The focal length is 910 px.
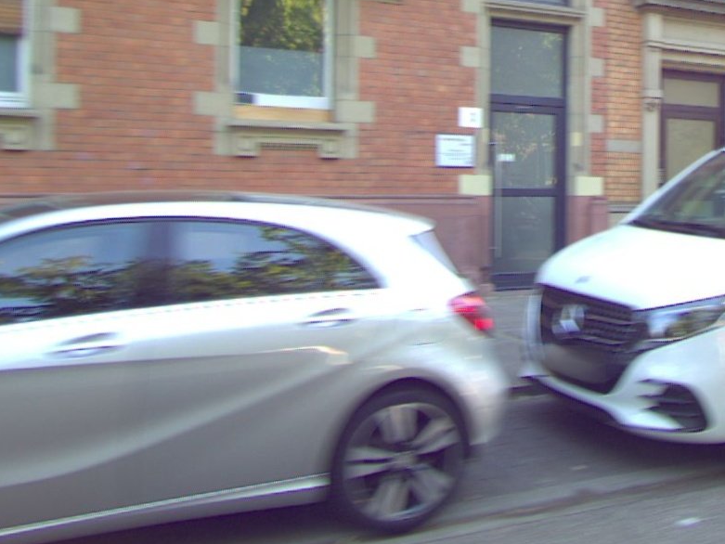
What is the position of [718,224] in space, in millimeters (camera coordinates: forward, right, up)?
(5285, 2151, 263)

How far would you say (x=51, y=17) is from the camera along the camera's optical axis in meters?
8.80

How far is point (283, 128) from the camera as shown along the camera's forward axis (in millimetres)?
9598

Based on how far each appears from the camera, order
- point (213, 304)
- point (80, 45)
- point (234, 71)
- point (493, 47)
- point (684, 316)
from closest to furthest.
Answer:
point (213, 304), point (684, 316), point (80, 45), point (234, 71), point (493, 47)

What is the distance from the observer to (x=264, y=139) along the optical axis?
31.5ft

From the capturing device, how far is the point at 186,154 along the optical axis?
9340mm

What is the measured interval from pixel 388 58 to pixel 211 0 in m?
1.94

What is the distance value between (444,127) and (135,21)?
3402mm

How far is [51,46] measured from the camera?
28.9 feet

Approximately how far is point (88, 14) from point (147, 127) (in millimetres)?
1135

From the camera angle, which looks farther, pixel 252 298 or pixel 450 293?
pixel 450 293

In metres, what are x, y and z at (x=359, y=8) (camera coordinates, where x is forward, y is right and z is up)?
(9.82, -0.03, 2.73)

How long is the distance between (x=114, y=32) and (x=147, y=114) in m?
0.80

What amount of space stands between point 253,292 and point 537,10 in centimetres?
778

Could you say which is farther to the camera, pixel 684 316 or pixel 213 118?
pixel 213 118

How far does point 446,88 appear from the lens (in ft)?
33.6

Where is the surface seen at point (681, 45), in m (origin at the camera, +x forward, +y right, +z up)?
(11.36, 4.18, 2.84)

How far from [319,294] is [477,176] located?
6.63m

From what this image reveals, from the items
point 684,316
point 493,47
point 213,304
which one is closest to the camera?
point 213,304

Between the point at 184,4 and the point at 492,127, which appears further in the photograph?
the point at 492,127

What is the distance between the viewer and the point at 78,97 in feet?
29.4

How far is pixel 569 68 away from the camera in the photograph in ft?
35.8

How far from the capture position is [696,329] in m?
4.66
